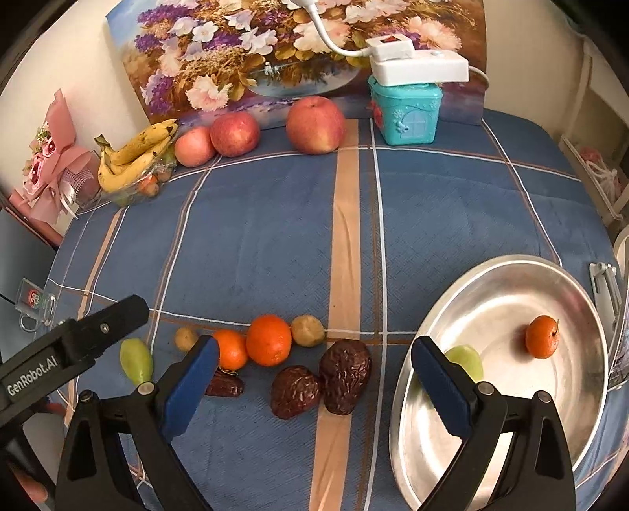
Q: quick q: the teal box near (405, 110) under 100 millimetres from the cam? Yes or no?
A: No
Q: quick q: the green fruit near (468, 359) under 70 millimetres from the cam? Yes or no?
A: No
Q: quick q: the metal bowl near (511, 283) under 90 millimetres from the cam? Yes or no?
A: No
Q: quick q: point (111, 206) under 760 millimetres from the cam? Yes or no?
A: Yes
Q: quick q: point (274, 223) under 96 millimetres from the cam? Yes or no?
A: No
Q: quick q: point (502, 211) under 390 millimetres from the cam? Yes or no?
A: Yes
